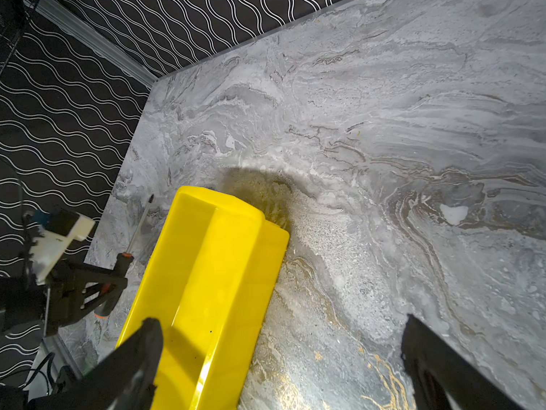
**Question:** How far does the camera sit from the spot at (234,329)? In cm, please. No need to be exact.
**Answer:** 26 centimeters

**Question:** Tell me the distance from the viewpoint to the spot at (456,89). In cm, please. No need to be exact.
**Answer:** 24 centimeters

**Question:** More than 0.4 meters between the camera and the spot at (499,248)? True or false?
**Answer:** False

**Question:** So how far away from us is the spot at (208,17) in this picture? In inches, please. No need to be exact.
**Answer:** 21 inches

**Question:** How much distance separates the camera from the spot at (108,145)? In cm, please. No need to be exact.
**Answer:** 76 centimeters

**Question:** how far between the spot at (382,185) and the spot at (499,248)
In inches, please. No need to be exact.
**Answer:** 4 inches

